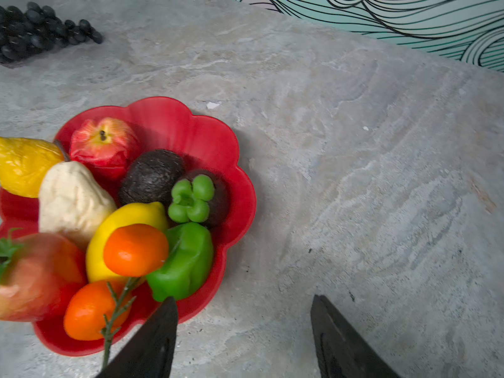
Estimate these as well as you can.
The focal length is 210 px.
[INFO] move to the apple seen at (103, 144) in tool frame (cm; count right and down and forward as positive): [-14.1, -2.5, 15.2]
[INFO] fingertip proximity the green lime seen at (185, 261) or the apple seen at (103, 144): green lime
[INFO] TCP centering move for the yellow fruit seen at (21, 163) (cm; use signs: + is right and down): [-19.8, -1.8]
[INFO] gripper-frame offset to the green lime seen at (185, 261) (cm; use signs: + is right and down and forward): [-4.6, 4.2, 6.7]
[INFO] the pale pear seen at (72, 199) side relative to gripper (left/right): left
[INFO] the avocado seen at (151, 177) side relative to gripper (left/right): left
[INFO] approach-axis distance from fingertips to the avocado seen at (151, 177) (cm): 13.9
